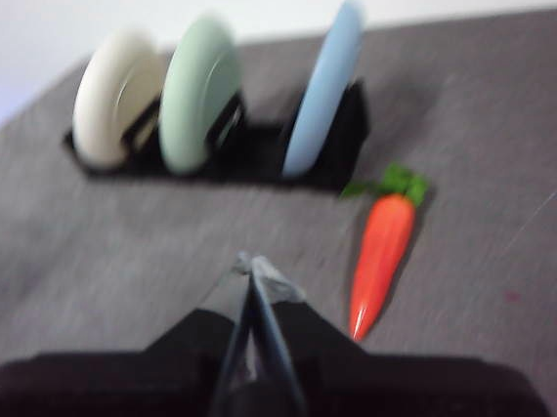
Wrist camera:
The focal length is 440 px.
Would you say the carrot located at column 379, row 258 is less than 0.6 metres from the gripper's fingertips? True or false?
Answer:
true
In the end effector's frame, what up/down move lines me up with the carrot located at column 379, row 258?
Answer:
down: 0.127 metres
